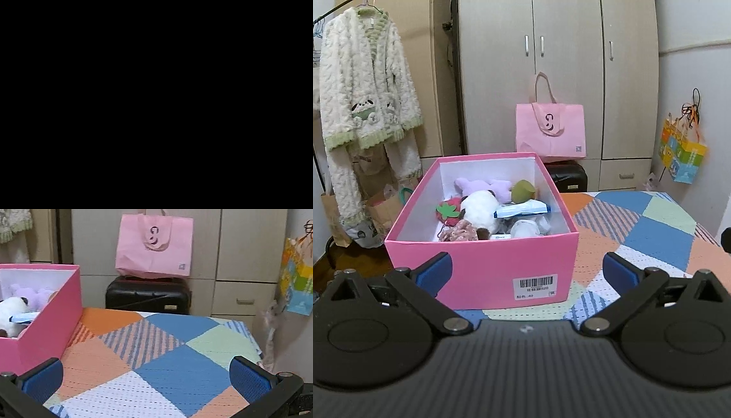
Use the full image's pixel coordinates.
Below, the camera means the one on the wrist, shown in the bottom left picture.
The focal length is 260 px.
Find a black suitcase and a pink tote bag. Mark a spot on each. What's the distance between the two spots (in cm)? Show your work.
Black suitcase: pixel (147, 296), depth ≈ 105.7 cm
Pink tote bag: pixel (155, 245), depth ≈ 108.2 cm
Difference in the image plane ≈ 21.9 cm
Depth difference = 108.2 - 105.7 = 2.5 cm
Total distance = √(difference in the image plane² + depth difference²) = √(21.9² + 2.5²) = 22.0 cm
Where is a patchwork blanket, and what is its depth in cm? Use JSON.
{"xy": [149, 372], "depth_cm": 39.0}
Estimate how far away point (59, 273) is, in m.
0.520
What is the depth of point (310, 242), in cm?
83.2
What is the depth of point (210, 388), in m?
0.356
